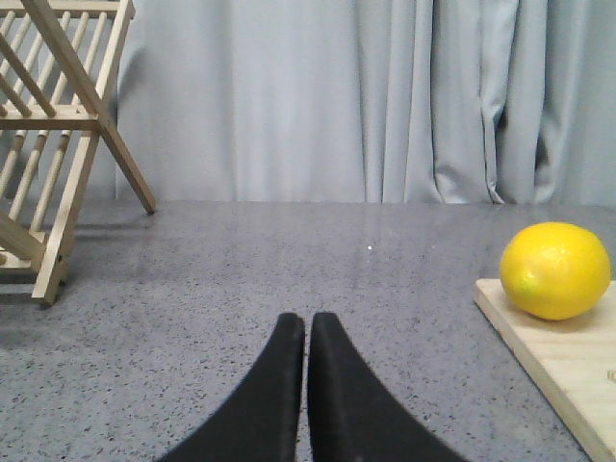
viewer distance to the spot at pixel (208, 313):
0.38 m
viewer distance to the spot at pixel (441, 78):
0.68 m
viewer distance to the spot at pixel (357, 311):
0.38 m
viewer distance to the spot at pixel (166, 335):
0.35 m
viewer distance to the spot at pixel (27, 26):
0.57 m
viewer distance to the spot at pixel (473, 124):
0.68 m
